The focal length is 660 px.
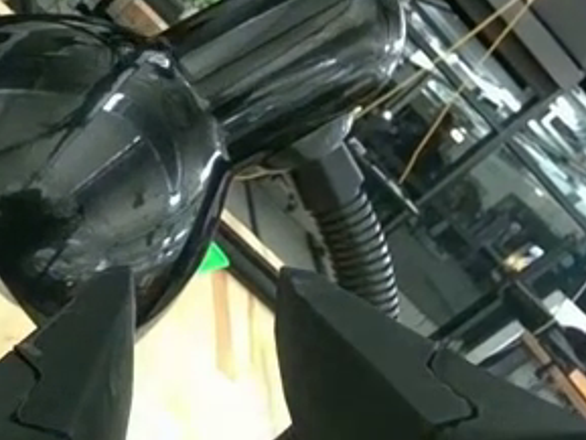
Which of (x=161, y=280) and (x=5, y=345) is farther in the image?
(x=5, y=345)

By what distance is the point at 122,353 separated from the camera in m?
0.089

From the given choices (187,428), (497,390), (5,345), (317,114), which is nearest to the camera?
(497,390)

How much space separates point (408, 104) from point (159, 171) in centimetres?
456.3

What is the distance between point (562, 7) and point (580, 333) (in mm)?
1927

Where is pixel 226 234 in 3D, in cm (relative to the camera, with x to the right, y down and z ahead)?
(-8.3, 1.7, 80.5)

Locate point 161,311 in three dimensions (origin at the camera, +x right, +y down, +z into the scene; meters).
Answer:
(-0.045, 0.031, 0.224)

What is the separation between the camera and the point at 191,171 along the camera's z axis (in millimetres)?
211

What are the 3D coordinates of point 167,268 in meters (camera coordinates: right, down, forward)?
(-0.042, 0.016, 0.218)

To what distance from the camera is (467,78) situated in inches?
180.85

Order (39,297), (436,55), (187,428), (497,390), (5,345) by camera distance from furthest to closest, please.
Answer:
1. (436,55)
2. (187,428)
3. (5,345)
4. (39,297)
5. (497,390)

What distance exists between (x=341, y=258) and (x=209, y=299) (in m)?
0.437

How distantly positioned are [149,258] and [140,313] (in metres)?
0.019

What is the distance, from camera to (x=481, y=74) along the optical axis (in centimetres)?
458.2

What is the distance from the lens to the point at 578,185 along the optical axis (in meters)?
4.646

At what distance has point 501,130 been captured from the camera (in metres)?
4.618

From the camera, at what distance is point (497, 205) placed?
4.685 m

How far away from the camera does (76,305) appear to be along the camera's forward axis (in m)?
0.086

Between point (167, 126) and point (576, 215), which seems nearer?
point (167, 126)

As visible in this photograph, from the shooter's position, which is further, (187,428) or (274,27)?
(187,428)

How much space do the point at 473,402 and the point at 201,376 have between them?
19.51 inches

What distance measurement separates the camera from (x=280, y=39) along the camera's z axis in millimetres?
221

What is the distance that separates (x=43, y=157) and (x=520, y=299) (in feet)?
13.198
